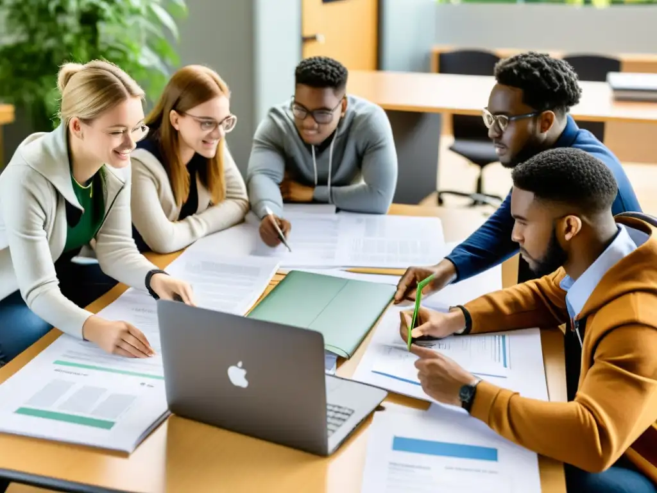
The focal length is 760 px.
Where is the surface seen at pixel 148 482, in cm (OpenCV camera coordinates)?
(-26, 34, 108)

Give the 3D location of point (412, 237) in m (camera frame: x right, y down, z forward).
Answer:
(0.22, -0.02, 2.00)

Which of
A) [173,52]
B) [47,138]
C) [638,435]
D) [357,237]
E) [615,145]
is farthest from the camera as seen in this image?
[615,145]

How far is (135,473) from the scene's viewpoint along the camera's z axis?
1099mm

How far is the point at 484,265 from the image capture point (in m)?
1.76

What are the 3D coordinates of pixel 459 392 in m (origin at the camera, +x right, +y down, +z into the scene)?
(0.21, 0.23, 1.20)

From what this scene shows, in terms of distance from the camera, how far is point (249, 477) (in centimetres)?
109

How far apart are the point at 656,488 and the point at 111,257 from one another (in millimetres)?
1215

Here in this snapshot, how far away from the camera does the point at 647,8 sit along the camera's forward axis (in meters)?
5.05

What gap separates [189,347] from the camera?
1157mm

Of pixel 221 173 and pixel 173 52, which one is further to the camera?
pixel 173 52

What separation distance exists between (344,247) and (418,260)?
0.19 metres

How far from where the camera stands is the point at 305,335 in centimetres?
105

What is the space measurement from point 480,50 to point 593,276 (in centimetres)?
365

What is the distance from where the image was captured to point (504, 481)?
1074mm

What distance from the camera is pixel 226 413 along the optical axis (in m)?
1.18

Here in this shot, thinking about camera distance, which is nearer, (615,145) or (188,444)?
(188,444)

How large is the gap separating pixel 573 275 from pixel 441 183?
348 cm

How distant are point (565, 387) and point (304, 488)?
52cm

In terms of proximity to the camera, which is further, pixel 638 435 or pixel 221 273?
pixel 221 273

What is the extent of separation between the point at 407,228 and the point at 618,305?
92 cm

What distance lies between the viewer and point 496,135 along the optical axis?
1.86 meters

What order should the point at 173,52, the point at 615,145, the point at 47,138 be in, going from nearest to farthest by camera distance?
the point at 47,138 → the point at 173,52 → the point at 615,145
